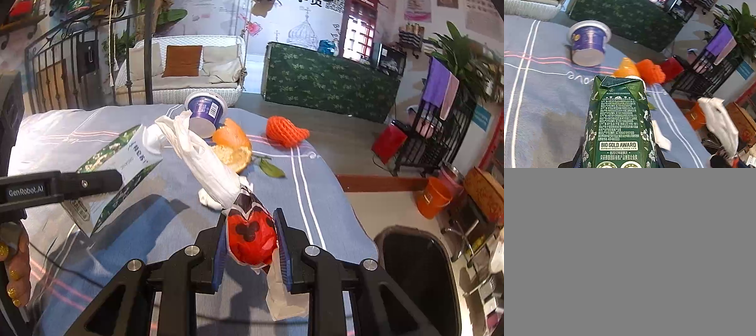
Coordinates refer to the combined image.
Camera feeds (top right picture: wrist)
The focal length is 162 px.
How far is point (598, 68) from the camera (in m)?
0.341
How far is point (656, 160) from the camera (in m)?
0.096
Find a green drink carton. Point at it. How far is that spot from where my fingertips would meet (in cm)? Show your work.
Where the fingertips would meet: pixel (619, 150), depth ≈ 13.1 cm
Green drink carton: pixel (619, 126), depth ≈ 10.9 cm
Forward = object depth − fingertip depth = 10.9 − 13.1 = -2.2 cm
Right of the fingertips ≈ 0.0 cm
Down from the fingertips ≈ -2.2 cm
Distance = √(forward² + right² + down²) = √((-2.2)² + 0.0² + (-2.2)²) = 3.1 cm
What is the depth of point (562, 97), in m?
0.237
